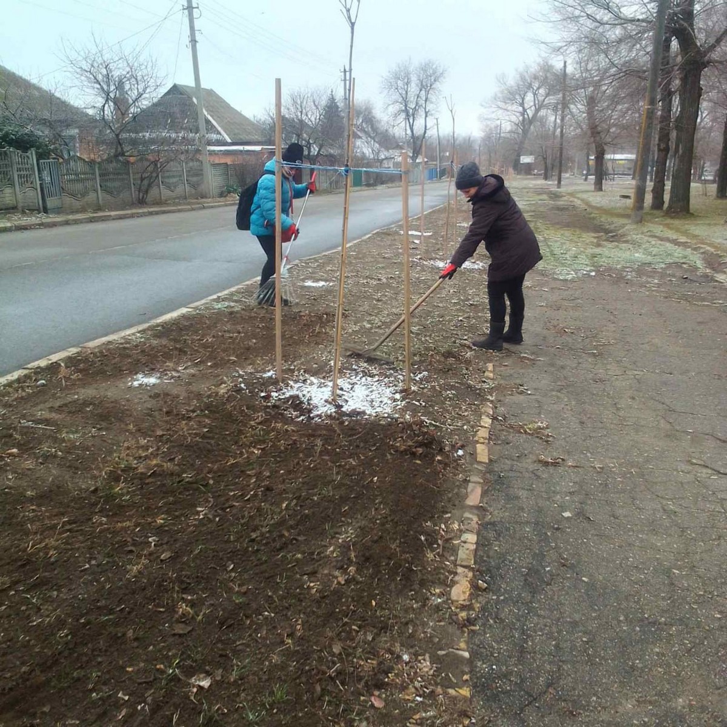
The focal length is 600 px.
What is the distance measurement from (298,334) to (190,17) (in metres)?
24.6

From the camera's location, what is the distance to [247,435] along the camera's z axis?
367cm

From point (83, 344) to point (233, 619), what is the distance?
397 cm

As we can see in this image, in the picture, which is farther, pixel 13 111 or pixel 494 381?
pixel 13 111

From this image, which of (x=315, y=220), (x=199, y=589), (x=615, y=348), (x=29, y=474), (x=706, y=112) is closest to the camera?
(x=199, y=589)

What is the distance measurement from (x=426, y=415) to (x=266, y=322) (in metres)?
2.57

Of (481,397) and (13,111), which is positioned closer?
(481,397)

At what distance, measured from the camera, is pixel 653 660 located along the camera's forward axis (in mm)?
2264

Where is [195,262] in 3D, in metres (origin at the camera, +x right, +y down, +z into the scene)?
(-2.84, -1.71, 10.23)

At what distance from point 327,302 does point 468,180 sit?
2.56 metres

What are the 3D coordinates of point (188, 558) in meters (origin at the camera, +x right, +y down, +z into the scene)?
(-0.75, 0.84, 2.59)

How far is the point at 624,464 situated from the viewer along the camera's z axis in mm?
3738

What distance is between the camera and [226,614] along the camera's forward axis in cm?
232

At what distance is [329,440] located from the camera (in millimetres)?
3691

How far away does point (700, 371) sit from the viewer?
211 inches

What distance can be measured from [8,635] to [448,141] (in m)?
65.1

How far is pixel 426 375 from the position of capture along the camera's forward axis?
195 inches

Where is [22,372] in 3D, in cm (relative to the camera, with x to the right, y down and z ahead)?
(-261, 7, 462)

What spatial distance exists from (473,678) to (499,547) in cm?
81

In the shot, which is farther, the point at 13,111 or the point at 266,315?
the point at 13,111

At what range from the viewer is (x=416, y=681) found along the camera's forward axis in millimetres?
2137

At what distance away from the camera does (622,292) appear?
8.65 metres

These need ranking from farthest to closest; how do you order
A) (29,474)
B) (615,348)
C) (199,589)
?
(615,348), (29,474), (199,589)
